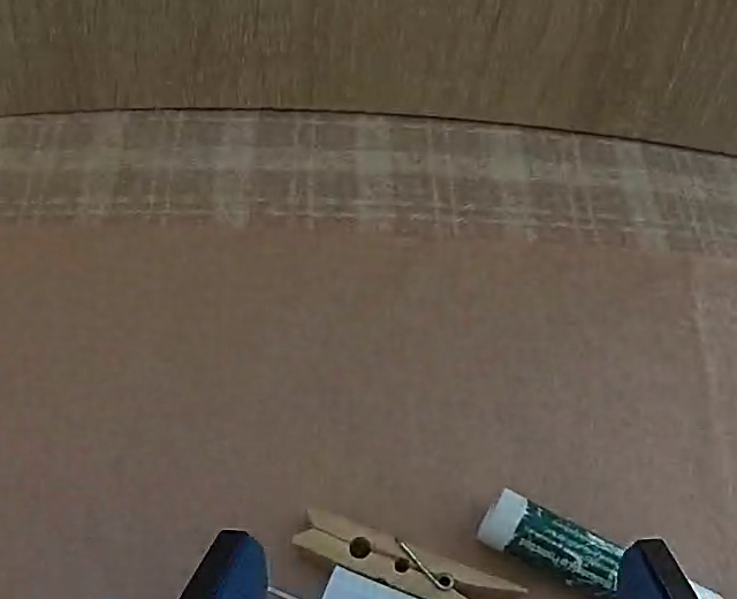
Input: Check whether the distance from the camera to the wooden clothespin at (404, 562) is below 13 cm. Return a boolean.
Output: false
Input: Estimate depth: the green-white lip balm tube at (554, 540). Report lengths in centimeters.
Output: approx. 16.7 cm
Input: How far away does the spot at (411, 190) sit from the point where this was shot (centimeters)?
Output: approx. 23.5 cm
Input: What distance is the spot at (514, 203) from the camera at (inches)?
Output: approx. 9.3 in
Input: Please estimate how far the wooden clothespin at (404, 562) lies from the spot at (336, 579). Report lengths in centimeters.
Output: approx. 2.8 cm
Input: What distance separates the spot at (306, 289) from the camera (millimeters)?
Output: approx. 214 mm
